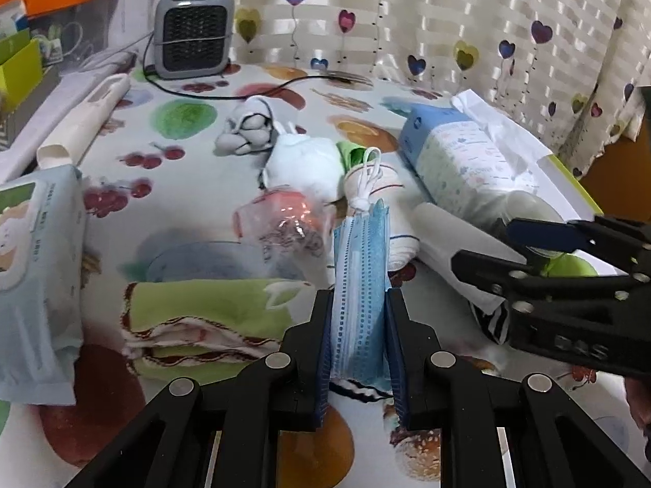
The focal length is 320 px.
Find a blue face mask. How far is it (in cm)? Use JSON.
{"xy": [361, 239], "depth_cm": 13.4}
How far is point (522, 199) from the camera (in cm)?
24.5
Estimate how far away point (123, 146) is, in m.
0.260
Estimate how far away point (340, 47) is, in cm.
58.5
